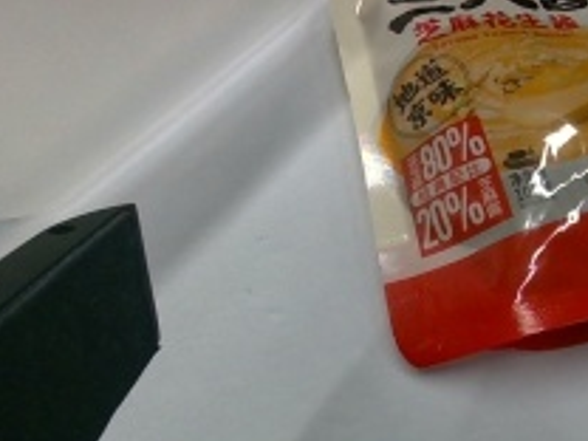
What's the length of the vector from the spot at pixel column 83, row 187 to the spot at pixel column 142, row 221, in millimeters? around 21 millimetres
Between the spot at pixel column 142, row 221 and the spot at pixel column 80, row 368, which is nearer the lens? the spot at pixel column 80, row 368
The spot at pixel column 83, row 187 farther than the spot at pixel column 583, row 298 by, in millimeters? around 70 millimetres
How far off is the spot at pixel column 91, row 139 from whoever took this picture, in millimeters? around 177 millimetres
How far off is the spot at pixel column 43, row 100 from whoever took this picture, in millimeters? around 161 millimetres
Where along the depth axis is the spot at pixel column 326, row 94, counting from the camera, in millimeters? around 185 millimetres
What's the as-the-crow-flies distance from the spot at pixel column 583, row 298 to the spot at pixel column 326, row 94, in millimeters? around 100 millimetres
